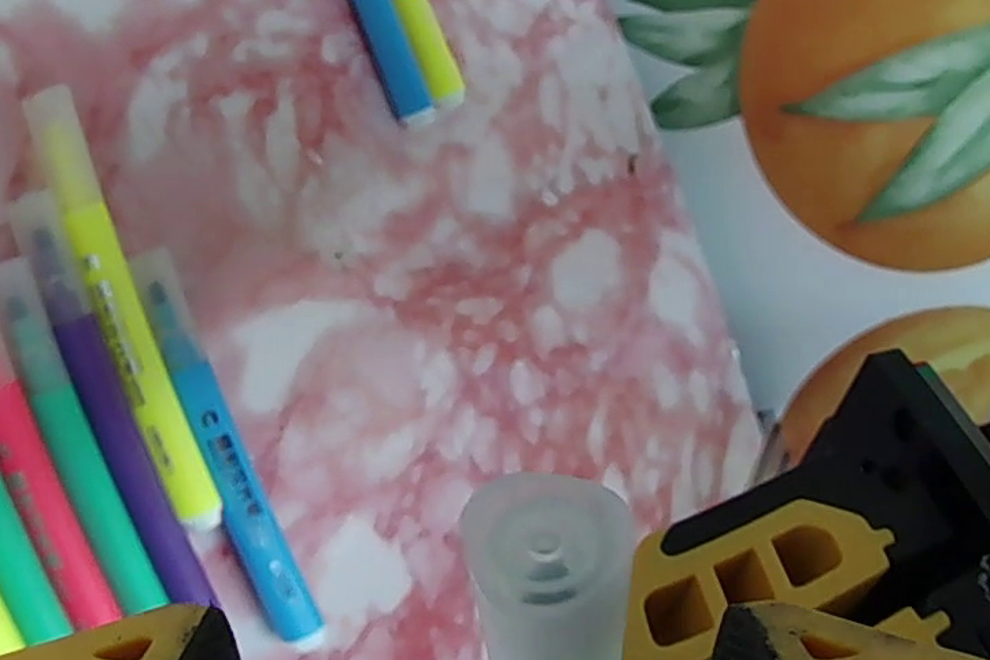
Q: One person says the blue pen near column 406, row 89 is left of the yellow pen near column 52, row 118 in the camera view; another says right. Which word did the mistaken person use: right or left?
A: left
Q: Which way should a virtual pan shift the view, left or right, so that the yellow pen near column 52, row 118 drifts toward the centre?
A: left
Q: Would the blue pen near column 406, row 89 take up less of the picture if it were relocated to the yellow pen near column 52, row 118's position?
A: no
